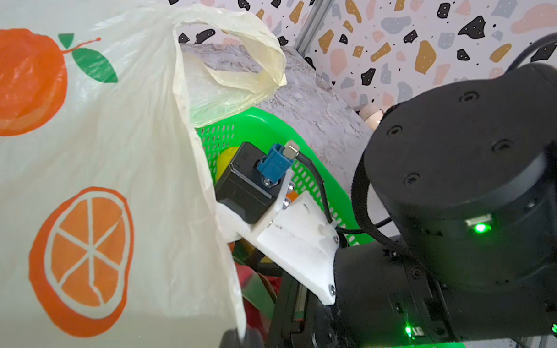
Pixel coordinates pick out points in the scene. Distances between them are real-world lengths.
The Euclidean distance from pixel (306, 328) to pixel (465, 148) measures 4.5 inches.
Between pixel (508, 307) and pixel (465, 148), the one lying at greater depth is pixel (508, 307).
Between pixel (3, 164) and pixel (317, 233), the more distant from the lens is pixel (317, 233).
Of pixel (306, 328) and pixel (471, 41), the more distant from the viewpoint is pixel (471, 41).
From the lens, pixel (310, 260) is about 7.3 inches away.
